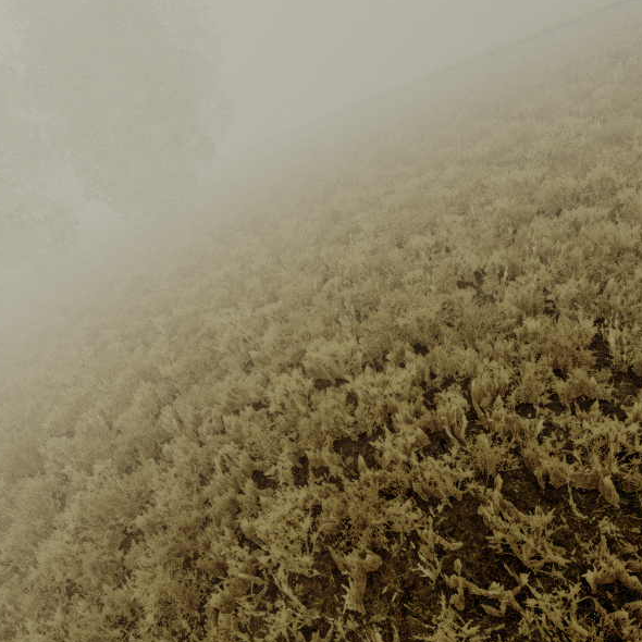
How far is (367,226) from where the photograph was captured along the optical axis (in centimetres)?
862

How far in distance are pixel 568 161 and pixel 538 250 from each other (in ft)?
12.4

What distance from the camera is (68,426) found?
635 centimetres

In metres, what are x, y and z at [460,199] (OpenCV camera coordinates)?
(3.13, -2.72, 7.89)

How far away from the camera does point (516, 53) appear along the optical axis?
2491 centimetres

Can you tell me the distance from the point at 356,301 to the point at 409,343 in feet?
5.76

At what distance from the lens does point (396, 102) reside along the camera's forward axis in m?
28.1

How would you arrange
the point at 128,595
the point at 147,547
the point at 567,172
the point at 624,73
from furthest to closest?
the point at 624,73
the point at 567,172
the point at 147,547
the point at 128,595

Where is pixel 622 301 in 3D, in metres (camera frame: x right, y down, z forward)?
(3.55, -0.22, 4.15)

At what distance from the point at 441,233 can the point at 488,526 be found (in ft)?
17.8

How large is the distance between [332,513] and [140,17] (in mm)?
24692

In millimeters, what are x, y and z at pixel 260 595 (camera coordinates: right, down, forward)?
(-555, 2520, 3155)

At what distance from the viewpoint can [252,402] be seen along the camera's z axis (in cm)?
530

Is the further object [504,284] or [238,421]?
[504,284]

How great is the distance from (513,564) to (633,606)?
2.35 ft

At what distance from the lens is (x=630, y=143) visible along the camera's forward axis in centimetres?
747

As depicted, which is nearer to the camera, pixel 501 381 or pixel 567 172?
pixel 501 381

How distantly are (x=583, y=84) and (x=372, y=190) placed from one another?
299 inches

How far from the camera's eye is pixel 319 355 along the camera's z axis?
15.5 feet

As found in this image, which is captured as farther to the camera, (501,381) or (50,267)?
(50,267)

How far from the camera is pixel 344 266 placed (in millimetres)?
7523

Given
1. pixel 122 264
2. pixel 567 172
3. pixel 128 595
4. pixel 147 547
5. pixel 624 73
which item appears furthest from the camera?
pixel 122 264

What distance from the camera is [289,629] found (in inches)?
104
